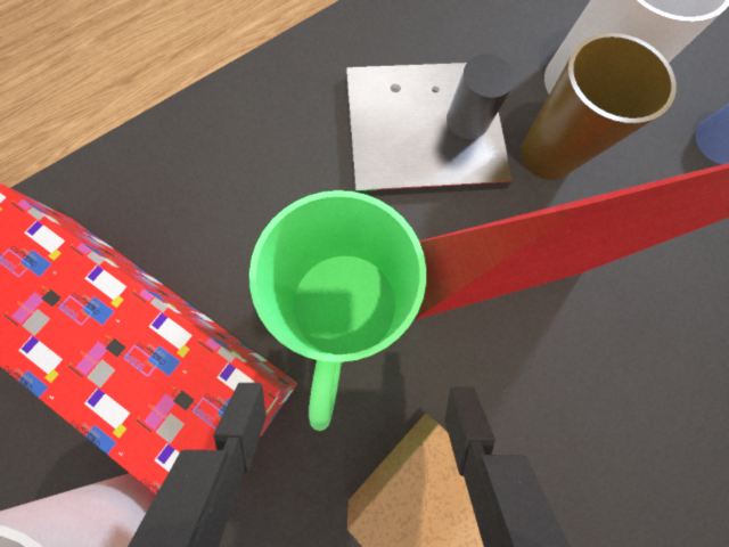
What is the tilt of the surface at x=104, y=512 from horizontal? 83 deg
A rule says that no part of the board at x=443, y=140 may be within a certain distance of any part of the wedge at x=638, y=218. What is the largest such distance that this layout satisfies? 0.026 m
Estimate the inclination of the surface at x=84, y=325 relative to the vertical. 90 deg
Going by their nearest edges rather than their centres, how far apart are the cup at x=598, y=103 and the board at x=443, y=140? 0.017 m
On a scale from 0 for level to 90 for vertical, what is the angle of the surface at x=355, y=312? 0 deg
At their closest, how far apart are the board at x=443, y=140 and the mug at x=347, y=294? 0.050 m
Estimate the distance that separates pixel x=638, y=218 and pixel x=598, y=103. 0.226 m
